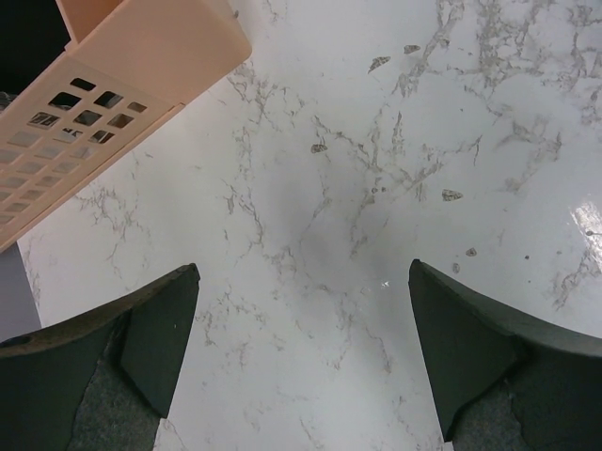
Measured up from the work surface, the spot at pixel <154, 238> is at 0.0 centimetres.
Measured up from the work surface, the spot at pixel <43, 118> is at 7.0 centimetres.
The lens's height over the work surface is 22.3 centimetres.
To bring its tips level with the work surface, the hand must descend 8.3 centimetres.
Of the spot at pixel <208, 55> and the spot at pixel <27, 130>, the spot at pixel <27, 130> is higher.
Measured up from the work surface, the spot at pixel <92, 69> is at 7.4 centimetres.
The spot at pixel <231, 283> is 0.0 centimetres above the work surface.
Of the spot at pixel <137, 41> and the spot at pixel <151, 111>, the spot at pixel <151, 111> is lower.
